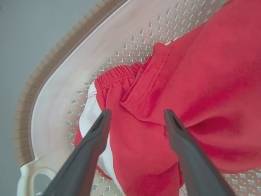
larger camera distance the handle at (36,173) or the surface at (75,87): The surface at (75,87).
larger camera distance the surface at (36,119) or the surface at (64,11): The surface at (64,11).
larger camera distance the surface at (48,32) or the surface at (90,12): The surface at (48,32).
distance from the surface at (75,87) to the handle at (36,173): 97 millimetres.
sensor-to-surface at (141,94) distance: 146 millimetres.
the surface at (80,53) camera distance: 147 millimetres.
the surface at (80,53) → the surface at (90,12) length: 42 millimetres.
